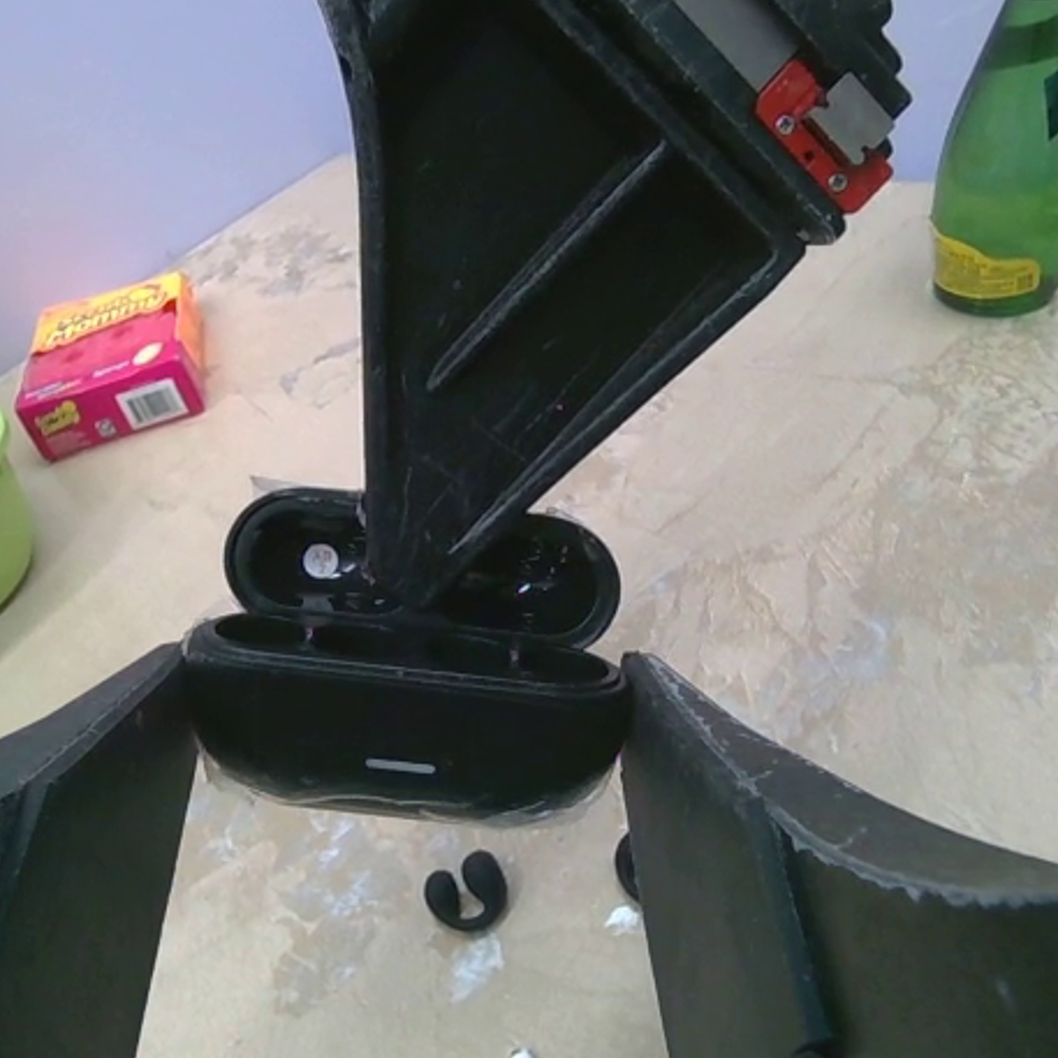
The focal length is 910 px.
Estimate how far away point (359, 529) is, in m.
0.15
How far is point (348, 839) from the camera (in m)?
0.32
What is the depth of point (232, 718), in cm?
12.7
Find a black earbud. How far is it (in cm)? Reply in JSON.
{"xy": [482, 876], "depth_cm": 28.8}
